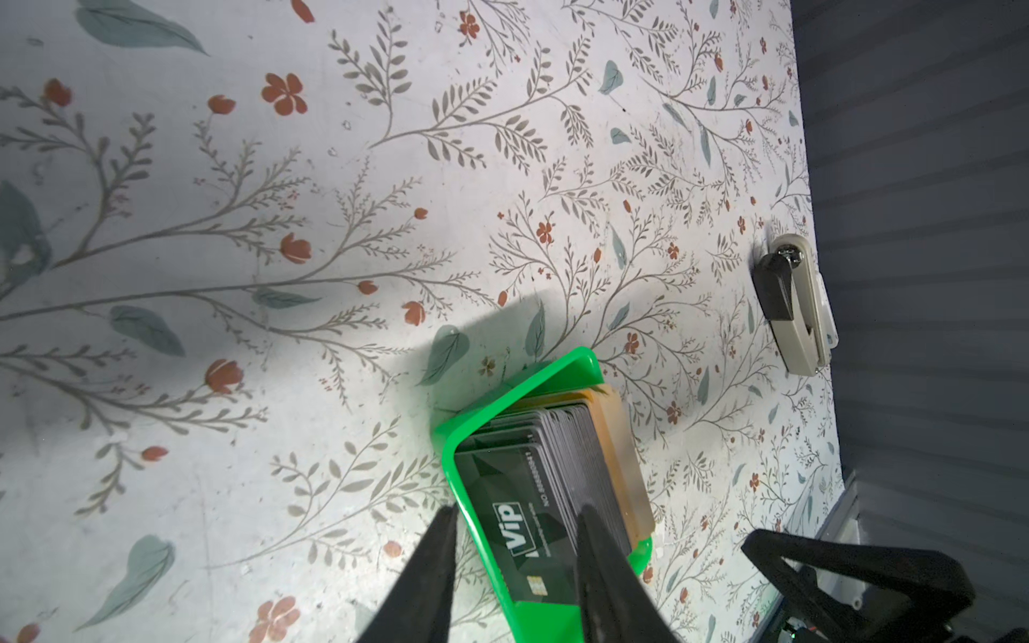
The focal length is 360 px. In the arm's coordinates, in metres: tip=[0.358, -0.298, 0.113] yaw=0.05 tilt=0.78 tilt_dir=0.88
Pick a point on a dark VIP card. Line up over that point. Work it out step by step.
Dark VIP card: at (505, 478)
Going straight down, the gripper lands at: (399, 450)
Gap right in the image ~ 0.040 m
Gap up in the image ~ -0.012 m
Image right, in the arm's axes = (cos(yaw), sin(yaw)) = (cos(0.05), sin(0.05)) = (0.999, 0.050)
Image up, in the arm's axes = (-sin(yaw), cos(yaw)) = (-0.050, 0.999)
Move = gap right * image right + gap up * image up = 0.040 * (0.999, 0.050) + (-0.012) * (-0.050, 0.999) = (0.041, -0.010) m
Goal = tip + move = (0.358, -0.298) + (0.041, -0.010) = (0.399, -0.308) m
Distance to move = sqrt(0.041**2 + (-0.010)**2) = 0.042 m
Already lined up (within 0.02 m)? 0.042 >= 0.02, so no
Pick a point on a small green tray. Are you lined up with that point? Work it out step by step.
Small green tray: at (573, 371)
Going straight down, the gripper lands at: (399, 450)
Gap right in the image ~ 0.081 m
Gap up in the image ~ 0.034 m
Image right, in the arm's axes = (cos(yaw), sin(yaw)) = (cos(0.05), sin(0.05)) = (0.999, 0.050)
Image up, in the arm's axes = (-sin(yaw), cos(yaw)) = (-0.050, 0.999)
Move = gap right * image right + gap up * image up = 0.081 * (0.999, 0.050) + 0.034 * (-0.050, 0.999) = (0.079, 0.038) m
Goal = tip + move = (0.358, -0.298) + (0.079, 0.038) = (0.437, -0.260) m
Distance to move = sqrt(0.079**2 + 0.038**2) = 0.088 m
Lined up (within 0.02 m)? 0.088 >= 0.02, so no
